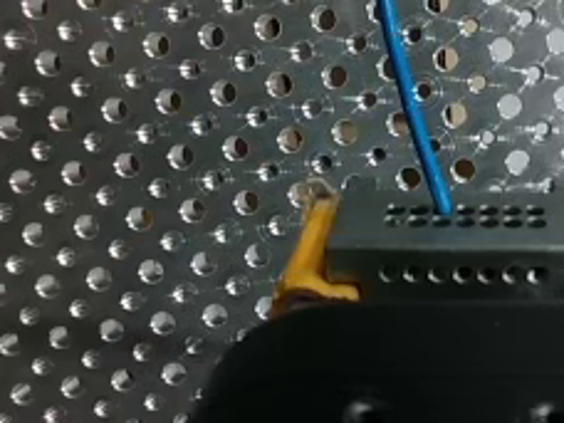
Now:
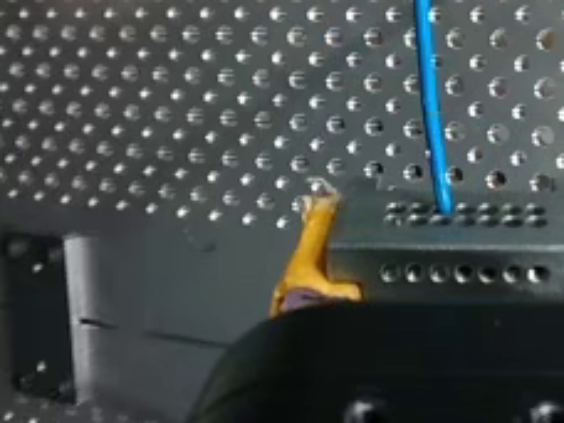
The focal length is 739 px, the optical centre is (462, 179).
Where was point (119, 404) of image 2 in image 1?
out of view
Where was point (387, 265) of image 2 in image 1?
moved
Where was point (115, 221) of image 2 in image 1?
out of view
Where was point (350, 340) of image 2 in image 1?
on the gripper
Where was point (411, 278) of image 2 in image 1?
moved
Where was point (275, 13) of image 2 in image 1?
out of view
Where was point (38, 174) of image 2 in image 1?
out of view
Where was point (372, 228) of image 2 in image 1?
on the gripper
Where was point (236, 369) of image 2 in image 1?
on the gripper
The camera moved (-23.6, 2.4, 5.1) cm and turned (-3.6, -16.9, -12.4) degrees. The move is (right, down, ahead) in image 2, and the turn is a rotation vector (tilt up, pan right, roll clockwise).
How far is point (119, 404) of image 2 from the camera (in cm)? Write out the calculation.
Same point in image 1: out of view, so can't triangulate
Estimated depth ≈ 42.4 cm
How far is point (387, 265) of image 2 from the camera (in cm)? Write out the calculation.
Same point in image 1: it moved, so can't triangulate
Estimated depth ≈ 11.5 cm
